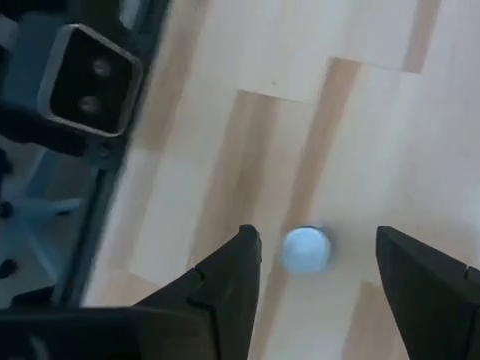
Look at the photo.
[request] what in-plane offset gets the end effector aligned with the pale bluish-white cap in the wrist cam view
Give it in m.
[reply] left: 0.004 m / down: 0.008 m
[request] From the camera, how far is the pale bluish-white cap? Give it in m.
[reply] 0.121 m
